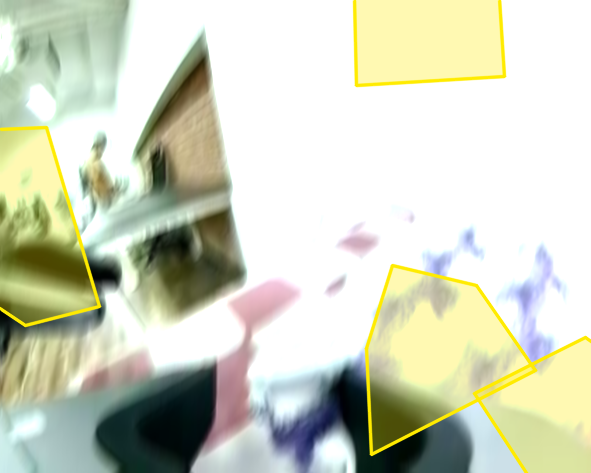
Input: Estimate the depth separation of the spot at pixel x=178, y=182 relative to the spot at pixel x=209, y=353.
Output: 177.9 centimetres
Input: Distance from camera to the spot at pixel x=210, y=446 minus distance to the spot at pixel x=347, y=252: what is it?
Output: -21.4 centimetres
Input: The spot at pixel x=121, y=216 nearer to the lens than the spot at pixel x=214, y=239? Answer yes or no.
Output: yes
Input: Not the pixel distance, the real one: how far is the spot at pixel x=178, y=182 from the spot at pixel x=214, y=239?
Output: 80.3 centimetres
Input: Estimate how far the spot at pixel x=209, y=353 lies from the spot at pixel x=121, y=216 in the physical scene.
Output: 114.9 centimetres
